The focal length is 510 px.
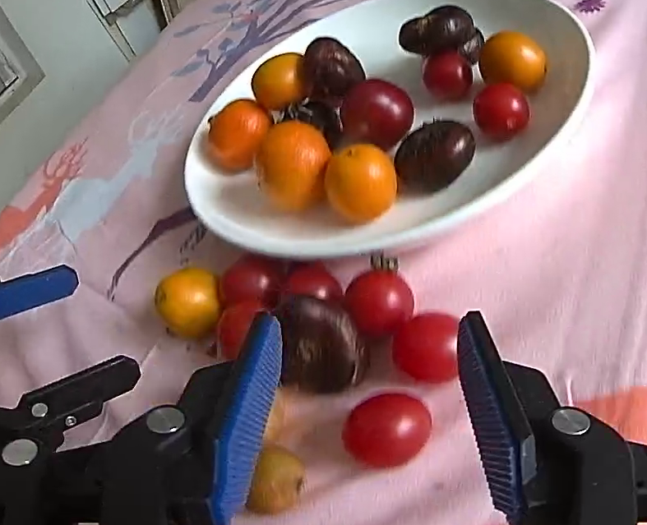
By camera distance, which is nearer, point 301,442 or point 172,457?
point 172,457

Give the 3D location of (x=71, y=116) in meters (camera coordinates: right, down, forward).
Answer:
(-0.771, -0.413, 1.347)

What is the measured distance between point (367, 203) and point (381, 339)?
6.6 cm

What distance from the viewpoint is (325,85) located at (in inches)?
11.04

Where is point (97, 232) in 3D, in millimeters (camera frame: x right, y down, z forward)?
(-184, -19, 383)

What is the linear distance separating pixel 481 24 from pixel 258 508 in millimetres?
326

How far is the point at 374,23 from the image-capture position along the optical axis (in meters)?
0.361

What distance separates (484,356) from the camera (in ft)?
0.326

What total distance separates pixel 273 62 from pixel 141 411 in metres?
0.215

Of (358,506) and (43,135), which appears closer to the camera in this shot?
(358,506)

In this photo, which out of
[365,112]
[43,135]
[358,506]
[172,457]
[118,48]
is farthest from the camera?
[118,48]

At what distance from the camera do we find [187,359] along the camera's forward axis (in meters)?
0.259

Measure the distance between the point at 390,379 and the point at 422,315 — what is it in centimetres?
3.2

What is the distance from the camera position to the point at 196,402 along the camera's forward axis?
92mm

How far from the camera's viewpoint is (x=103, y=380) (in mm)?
195

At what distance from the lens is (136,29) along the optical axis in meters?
1.489

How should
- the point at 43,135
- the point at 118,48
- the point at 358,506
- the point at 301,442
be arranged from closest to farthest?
the point at 358,506 → the point at 301,442 → the point at 43,135 → the point at 118,48

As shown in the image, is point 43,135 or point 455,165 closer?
point 455,165

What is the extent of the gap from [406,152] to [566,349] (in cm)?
12.1

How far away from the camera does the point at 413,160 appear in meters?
0.238

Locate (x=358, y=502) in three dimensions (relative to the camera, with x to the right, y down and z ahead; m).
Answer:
(0.011, 0.091, 0.175)

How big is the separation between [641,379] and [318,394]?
0.130m

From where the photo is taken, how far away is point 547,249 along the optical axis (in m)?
0.208
